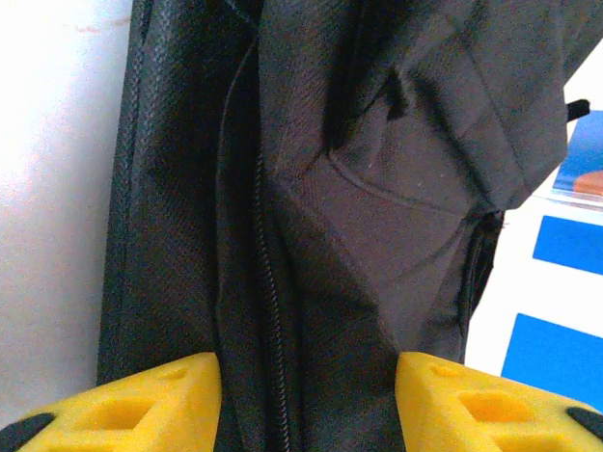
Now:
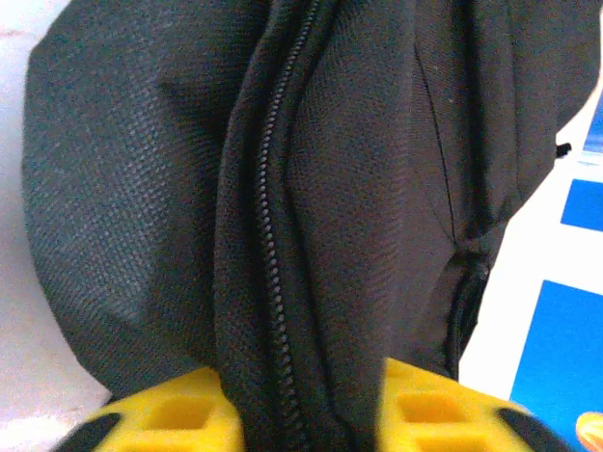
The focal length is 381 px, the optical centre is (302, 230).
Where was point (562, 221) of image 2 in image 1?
[534, 256]
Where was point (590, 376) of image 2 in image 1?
hidden
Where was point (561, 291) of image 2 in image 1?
[535, 325]
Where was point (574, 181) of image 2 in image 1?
[544, 218]
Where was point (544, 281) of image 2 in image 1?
[518, 314]
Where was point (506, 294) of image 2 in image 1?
[481, 327]
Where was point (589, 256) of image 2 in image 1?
[559, 291]
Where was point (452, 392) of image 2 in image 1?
on the gripper
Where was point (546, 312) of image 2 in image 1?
[520, 346]
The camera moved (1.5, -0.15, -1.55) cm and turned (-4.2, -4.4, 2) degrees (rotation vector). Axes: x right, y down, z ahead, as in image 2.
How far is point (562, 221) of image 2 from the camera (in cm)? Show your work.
Match in image 1: (534, 256)
Lens distortion: small
Corrected for the turn = (534, 256) rotated by (4.2, 4.4, -2) degrees = (576, 220)
Parallax in x = 576 - 562 = 14 px
Pixels from centre = 576 - 302 = 274 px
Depth = (focal length × move right - pixels from centre × move ahead) / parallax = (381 × 1.5 - 274 × (-1.55)) / 14 = (571.5 - (-424.7)) / 14 = 996.2 / 14 = 71.2 cm
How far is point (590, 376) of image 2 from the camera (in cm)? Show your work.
Match in image 1: hidden, so can't triangulate
Estimated depth ≈ 64.5 cm
